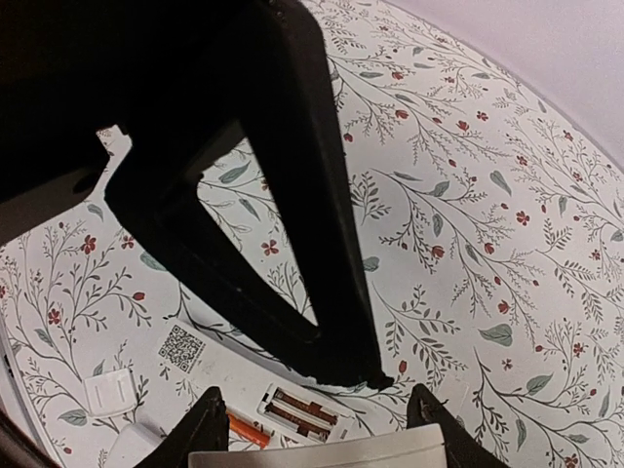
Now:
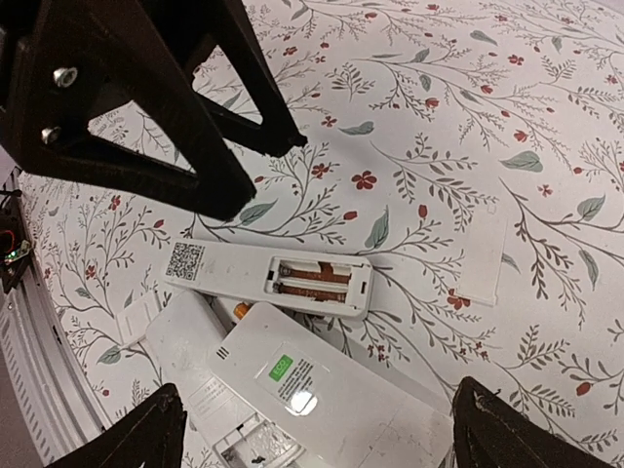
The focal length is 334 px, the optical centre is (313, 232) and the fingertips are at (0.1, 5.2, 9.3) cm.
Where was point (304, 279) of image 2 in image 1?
[293, 406]
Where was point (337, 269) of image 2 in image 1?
[324, 409]
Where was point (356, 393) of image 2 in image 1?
out of view
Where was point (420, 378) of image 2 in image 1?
out of view
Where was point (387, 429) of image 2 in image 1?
out of view
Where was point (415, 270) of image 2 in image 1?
[384, 418]
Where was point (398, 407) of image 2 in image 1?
out of view
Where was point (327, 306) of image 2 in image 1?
[311, 441]
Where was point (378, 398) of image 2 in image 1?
out of view
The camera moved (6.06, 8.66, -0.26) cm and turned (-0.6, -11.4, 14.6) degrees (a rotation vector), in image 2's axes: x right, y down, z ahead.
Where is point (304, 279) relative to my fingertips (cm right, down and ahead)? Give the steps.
Same point in image 1: (293, 406)
Lens distortion: too large to triangulate
Depth: about 20.5 cm
Right of the camera = (x - centre x) * depth / focal length = (304 - 313) * 20.5 / 334 = -0.6 cm
Down from the camera = (y - centre y) * depth / focal length = (279 - 232) * 20.5 / 334 = 2.9 cm
Offset = (right, down, depth) - fingertips = (-0.6, 2.9, 20.5) - (0.1, 5.2, 9.3) = (-0.7, -2.3, 11.2) cm
Between the fingers? no
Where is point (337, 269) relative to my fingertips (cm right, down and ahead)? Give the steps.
Same point in image 1: (324, 409)
Lens distortion: too large to triangulate
Depth: about 19.8 cm
Right of the camera = (x - centre x) * depth / focal length = (337 - 313) * 19.8 / 334 = 1.4 cm
Down from the camera = (y - centre y) * depth / focal length = (269 - 232) * 19.8 / 334 = 2.2 cm
Offset = (right, down, depth) - fingertips = (1.4, 2.2, 19.8) - (0.1, 5.2, 9.3) = (1.3, -3.0, 10.5) cm
Between the fingers? no
